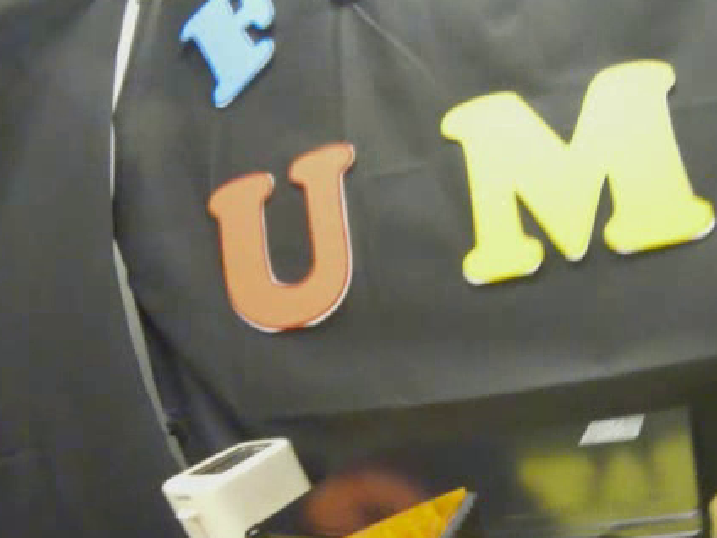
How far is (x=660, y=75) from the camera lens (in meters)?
0.658

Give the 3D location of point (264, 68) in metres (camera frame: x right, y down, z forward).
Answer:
(-0.234, -0.456, 1.068)

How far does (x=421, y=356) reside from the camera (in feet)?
2.685

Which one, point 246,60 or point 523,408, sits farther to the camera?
point 246,60

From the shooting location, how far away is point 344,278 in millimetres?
908

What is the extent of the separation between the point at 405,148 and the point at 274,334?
0.433 meters

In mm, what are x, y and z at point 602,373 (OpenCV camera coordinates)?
(327, 164, 673)

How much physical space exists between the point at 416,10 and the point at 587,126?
41.4cm

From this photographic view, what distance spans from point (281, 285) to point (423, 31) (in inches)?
21.75

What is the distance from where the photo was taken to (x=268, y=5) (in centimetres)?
108.9

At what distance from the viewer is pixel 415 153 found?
0.851 metres

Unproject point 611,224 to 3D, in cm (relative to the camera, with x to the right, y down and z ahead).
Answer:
(34.3, -7.3, 68.4)

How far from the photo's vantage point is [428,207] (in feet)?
2.732

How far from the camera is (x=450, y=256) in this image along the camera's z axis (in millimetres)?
806

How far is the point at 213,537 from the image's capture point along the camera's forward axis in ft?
2.244

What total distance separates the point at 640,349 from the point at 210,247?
0.839m

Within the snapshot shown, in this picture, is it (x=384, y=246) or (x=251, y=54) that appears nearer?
(x=384, y=246)

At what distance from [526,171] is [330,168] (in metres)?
0.353

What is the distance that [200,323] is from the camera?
1112 millimetres

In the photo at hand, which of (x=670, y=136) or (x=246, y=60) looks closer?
(x=670, y=136)

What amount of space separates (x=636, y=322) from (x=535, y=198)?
0.247 meters
